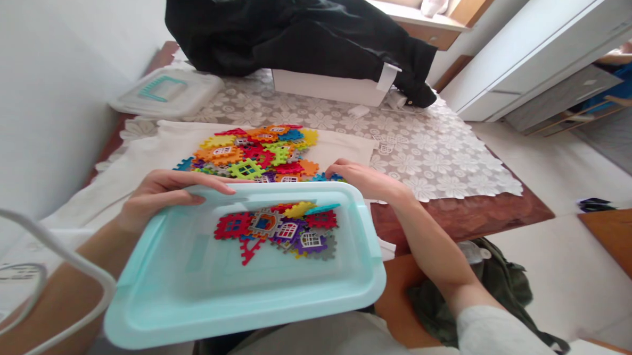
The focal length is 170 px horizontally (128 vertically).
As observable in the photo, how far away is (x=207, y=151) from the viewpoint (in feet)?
1.142

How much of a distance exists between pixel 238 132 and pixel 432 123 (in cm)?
60.2

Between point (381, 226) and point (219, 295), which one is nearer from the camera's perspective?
point (219, 295)

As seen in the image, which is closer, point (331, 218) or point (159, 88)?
point (331, 218)

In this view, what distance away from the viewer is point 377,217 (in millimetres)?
348

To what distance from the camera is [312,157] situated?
0.405m

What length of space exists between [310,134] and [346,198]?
254mm

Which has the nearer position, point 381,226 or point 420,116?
point 381,226

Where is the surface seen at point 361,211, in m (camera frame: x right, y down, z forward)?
(0.061, 0.060, 0.218)

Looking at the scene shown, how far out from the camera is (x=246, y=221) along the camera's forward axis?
29.5 centimetres

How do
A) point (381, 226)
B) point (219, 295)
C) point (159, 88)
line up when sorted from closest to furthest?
point (219, 295)
point (381, 226)
point (159, 88)

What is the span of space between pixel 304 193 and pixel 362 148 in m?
0.254

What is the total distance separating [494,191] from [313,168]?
0.496 metres

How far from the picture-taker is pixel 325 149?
42.2 centimetres

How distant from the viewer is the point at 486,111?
6.044ft

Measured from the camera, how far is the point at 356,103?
54.8 centimetres

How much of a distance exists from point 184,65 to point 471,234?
3.227ft

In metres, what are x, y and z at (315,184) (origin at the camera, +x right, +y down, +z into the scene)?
(0.000, 0.014, 0.254)

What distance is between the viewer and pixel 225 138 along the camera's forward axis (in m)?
0.371

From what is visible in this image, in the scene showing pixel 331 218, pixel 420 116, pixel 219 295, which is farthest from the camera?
pixel 420 116

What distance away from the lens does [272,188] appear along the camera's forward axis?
253 mm

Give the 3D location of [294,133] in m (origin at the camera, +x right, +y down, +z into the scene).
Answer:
(-0.049, -0.139, 0.404)

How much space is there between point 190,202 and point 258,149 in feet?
0.616
